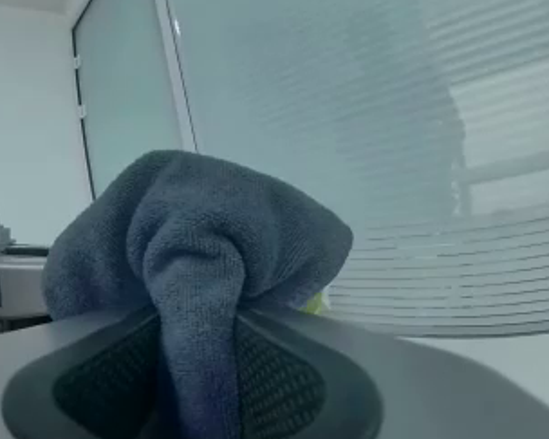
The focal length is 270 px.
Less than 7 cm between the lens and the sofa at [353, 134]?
Not in the image.
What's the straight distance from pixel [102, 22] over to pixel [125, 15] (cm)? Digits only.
25.7
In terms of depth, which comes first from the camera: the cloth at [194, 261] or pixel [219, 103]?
cloth at [194, 261]
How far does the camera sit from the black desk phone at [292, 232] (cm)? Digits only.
Black desk phone not found.
